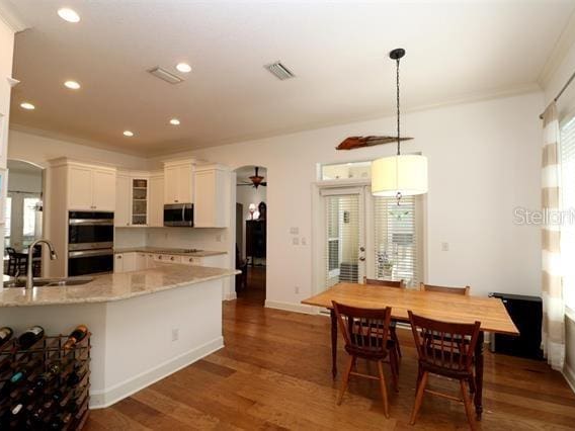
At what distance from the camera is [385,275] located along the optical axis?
4.30m

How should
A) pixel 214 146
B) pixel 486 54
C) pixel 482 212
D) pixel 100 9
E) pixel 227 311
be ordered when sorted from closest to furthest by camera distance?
pixel 100 9, pixel 486 54, pixel 482 212, pixel 227 311, pixel 214 146

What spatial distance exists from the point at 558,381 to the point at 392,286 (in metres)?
1.60

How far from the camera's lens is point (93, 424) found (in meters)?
2.09

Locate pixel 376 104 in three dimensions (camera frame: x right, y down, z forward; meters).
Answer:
(1.19, -1.49, 3.95)

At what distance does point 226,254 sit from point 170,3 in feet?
13.6

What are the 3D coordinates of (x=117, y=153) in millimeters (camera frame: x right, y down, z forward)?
(-3639, -1335, 6264)

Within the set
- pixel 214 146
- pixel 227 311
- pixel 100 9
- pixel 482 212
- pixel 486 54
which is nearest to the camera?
pixel 100 9

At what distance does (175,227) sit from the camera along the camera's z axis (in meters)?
5.92

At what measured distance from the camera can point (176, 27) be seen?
2.37 meters

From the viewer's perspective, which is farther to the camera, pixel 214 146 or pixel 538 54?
pixel 214 146

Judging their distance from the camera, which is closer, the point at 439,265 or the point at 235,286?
the point at 439,265

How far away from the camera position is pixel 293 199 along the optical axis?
196 inches

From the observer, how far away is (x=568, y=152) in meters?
2.78

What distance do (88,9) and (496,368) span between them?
4.81 m

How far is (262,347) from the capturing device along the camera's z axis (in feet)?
11.3

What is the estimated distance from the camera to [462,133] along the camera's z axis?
379cm

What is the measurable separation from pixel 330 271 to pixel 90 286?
10.8 feet

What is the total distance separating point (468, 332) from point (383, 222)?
8.29 ft

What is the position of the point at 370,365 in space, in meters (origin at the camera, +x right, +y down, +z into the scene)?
(0.85, 1.55, 3.04)

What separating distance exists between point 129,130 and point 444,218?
5.16 m

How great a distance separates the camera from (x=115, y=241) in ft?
20.2

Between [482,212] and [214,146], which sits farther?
[214,146]
